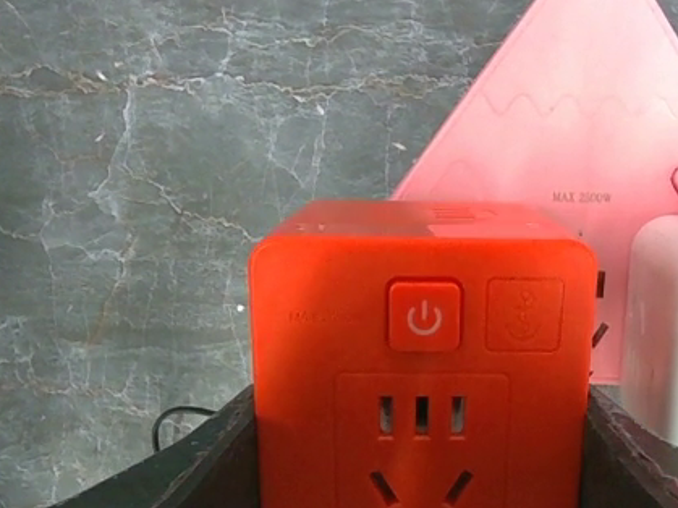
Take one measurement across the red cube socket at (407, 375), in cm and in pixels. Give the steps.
Physical span ~ 5.8 cm
Opposite edges: (253, 375), (588, 375)
Apparent span = 588 - 253 = 335 px
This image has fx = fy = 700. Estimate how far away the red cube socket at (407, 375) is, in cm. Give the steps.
Distance = focal length * physical span / apparent span = 700 * 5.8 / 335 = 12.1 cm
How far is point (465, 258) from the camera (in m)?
0.12
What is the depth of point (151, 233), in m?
0.24
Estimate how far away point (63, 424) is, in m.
0.24
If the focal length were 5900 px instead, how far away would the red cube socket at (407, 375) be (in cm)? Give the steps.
Distance = focal length * physical span / apparent span = 5900 * 5.8 / 335 = 102.1 cm
